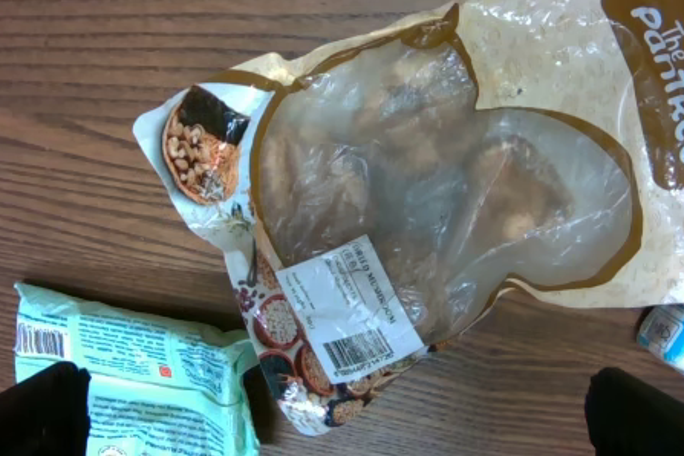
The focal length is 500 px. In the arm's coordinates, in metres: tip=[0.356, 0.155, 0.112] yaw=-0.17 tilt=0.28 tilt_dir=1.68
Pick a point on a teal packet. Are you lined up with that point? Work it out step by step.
Teal packet: pixel (166, 364)
Where the gripper would land: (369, 273)
Error right in the picture ≈ -0.084 m
Error up in the picture ≈ -0.047 m
Picture right, in the arm's axes = (cos(yaw), sin(yaw)) = (cos(-0.17), sin(-0.17)) = (0.986, -0.169)
Picture up, in the arm's axes = (-sin(yaw), cos(yaw)) = (0.169, 0.986)
Move = error right * picture right + error up * picture up = -0.084 * (0.986, -0.169) + (-0.047) * (0.169, 0.986) = (-0.091, -0.032) m
New position = tip + move = (0.356, 0.155) + (-0.091, -0.032) = (0.265, 0.123) m
Distance to move = sqrt((-0.091)^2 + (-0.032)^2) = 0.096 m
Lined up (within 0.02 m)? 0.096 >= 0.02, so no
